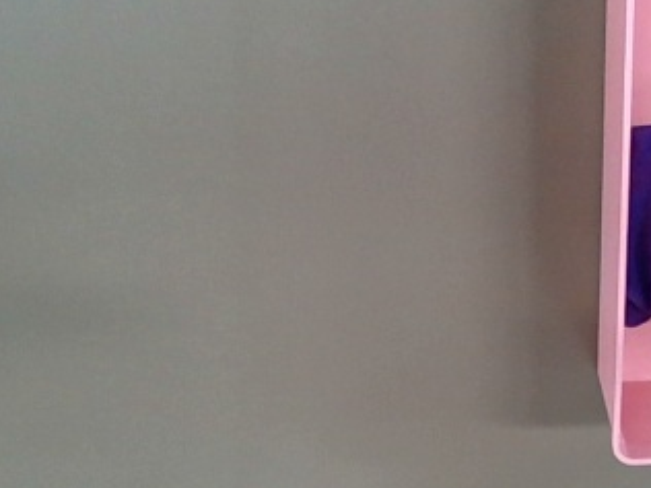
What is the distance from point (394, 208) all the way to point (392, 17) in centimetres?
13.1

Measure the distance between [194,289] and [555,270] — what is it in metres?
0.265

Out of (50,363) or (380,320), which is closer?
(380,320)

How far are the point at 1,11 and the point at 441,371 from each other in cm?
39.3

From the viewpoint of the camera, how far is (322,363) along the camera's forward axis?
611 millimetres

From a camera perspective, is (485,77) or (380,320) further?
(380,320)

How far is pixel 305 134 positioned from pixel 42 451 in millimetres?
333

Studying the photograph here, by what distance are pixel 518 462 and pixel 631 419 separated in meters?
0.115

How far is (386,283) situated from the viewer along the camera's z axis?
587 mm

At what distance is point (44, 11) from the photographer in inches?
22.13

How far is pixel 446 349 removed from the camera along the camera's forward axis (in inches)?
23.44

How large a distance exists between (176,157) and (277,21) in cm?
11.8

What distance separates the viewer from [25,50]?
0.572 m

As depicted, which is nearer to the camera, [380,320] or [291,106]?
[291,106]

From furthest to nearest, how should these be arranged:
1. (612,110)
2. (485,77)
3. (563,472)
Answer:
(563,472), (485,77), (612,110)

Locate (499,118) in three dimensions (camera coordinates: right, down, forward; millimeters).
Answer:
(121, -87, 542)

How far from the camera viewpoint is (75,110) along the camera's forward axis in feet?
1.900

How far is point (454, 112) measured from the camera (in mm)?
545

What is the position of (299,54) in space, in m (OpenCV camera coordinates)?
(-0.015, -0.127, 0.548)

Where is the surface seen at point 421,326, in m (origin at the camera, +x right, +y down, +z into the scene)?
(0.073, 0.062, 0.593)

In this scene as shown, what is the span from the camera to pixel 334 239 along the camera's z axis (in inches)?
22.93

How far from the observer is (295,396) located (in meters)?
0.622

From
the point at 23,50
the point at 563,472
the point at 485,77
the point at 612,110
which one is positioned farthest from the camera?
the point at 563,472
